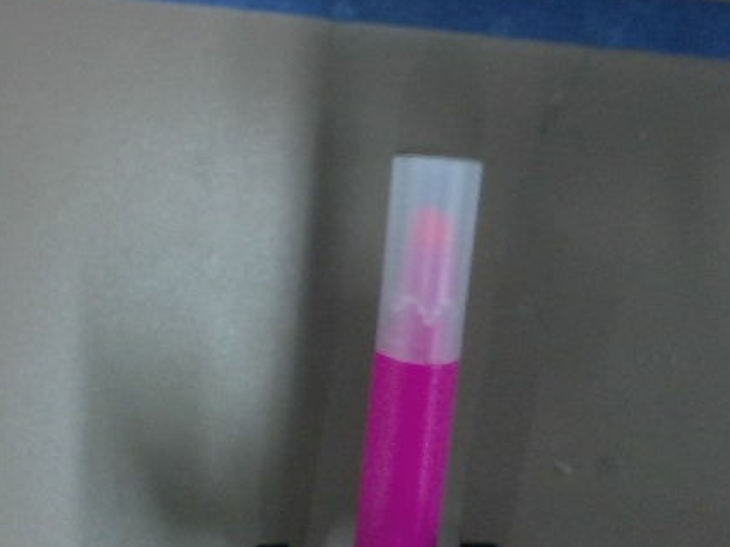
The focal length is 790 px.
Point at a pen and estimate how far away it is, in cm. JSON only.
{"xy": [435, 190], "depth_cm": 13.6}
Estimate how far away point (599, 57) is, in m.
0.14
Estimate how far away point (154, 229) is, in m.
0.15
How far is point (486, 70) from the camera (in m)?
0.14
